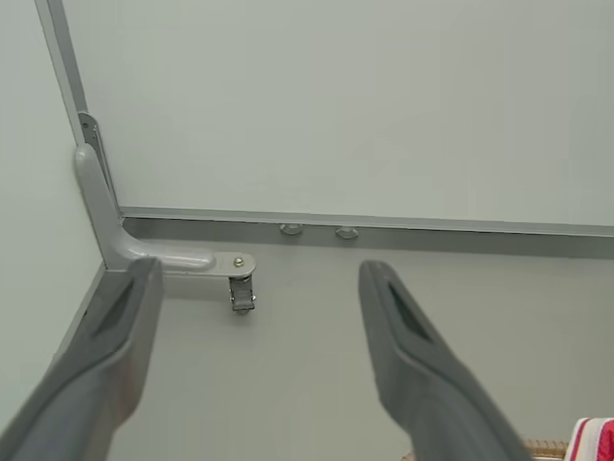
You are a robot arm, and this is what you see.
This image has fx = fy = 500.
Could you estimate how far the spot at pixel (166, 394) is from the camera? 23.2 in
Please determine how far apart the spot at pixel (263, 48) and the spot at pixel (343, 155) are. 7.2 in
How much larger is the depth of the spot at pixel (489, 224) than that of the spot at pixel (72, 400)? 27.9 in
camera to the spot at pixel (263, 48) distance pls 24.0 in
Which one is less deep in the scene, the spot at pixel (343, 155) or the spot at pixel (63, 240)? the spot at pixel (63, 240)
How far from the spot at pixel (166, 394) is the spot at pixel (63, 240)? 9.0 in
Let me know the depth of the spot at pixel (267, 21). 23.3 in
